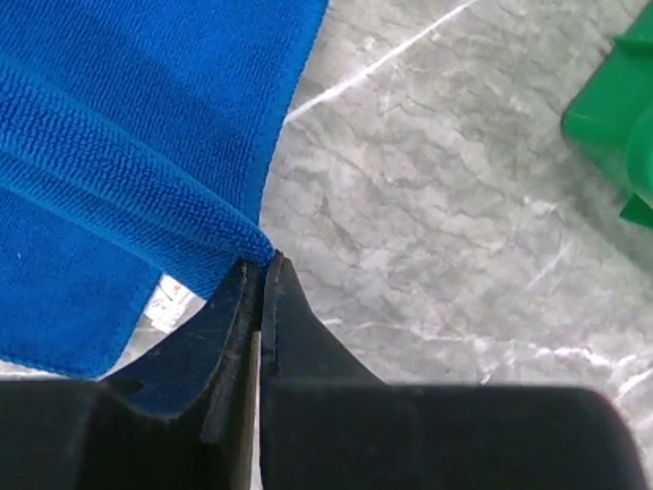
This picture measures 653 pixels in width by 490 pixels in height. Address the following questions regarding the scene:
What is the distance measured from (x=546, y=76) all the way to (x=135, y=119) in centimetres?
16.1

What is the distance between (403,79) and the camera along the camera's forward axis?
0.743 feet

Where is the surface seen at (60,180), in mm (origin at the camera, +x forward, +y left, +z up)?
(135, 59, 14)

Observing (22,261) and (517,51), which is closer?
(22,261)

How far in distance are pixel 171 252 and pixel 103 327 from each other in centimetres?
7.9

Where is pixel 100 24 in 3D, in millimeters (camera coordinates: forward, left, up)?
(179, 68, 67)

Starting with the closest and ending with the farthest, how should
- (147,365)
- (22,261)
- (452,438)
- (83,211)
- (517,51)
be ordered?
1. (452,438)
2. (147,365)
3. (83,211)
4. (22,261)
5. (517,51)

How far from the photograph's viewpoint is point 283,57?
0.201 m

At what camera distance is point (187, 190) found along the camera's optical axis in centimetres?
13.8

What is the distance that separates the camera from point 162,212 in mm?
137

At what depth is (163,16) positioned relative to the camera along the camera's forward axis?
7.28 inches

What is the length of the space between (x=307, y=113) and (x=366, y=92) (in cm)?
2.3

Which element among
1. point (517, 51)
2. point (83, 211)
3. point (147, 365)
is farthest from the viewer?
point (517, 51)

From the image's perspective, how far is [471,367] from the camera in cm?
28.8

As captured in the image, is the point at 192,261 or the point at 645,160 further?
the point at 645,160

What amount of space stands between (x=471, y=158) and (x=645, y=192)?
0.064m

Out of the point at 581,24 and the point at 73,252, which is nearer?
the point at 73,252

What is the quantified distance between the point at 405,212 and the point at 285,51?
0.268ft

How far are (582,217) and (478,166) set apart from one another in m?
0.062

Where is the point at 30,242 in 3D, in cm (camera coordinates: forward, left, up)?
(19.2, 9.4, 0.1)

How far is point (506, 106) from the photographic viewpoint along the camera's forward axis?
0.246 m

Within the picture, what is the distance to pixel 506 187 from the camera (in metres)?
0.260

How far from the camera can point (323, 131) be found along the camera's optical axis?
0.731 feet
